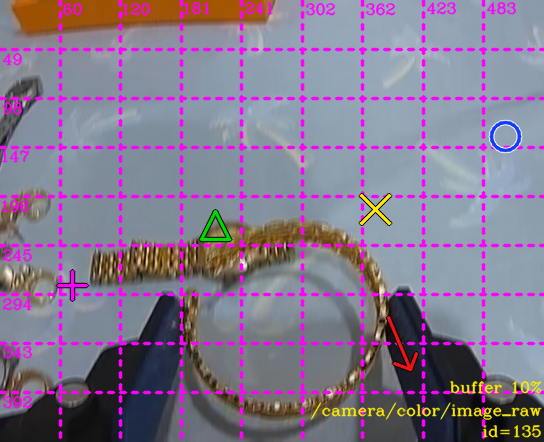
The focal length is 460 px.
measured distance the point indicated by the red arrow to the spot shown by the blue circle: 13 cm.
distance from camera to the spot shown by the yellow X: 17 cm.
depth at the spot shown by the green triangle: 17 cm.
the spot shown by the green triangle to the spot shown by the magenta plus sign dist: 6 cm.
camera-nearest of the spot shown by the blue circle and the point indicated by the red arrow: The point indicated by the red arrow.
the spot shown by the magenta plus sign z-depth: 17 cm.
